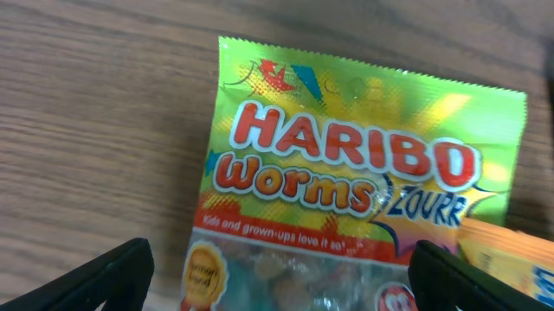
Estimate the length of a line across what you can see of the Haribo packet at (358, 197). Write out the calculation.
True span ≈ 13.1 cm
Edge pixels: (203, 173), (502, 220)
Span in the image = √((502 - 203)² + (220 - 173)²) = 303 px
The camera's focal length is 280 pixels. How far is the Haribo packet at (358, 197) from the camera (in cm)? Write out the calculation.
Depth = focal length · true span / span in the image = 280 · 13.1 / 303 = 12.1 cm
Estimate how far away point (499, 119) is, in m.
0.127
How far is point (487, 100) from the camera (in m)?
0.128
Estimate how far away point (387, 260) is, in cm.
10.8
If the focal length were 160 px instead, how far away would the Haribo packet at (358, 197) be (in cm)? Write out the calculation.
Depth = focal length · true span / span in the image = 160 · 13.1 / 303 = 6.9 cm
